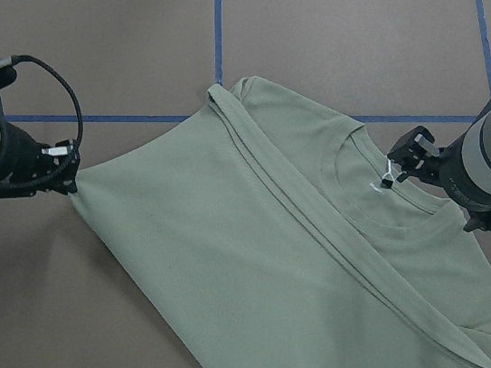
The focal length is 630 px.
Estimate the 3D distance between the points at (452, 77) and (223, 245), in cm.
42.4
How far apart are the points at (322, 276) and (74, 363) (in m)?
0.329
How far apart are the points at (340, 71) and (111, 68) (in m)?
0.335
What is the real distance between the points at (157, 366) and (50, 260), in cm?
19.7
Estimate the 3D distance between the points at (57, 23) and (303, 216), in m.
0.471
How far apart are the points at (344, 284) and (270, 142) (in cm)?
21.8
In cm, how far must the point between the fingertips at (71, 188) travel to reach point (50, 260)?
10.1
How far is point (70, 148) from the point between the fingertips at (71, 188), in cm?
10.7
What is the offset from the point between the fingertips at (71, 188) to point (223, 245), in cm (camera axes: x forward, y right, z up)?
2.5, 19.3, -7.5
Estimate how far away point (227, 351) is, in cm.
78.0
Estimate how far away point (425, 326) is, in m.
0.783
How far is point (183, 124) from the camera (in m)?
0.883
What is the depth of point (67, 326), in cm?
79.4
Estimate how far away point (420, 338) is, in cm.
78.7
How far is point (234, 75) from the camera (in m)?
0.922
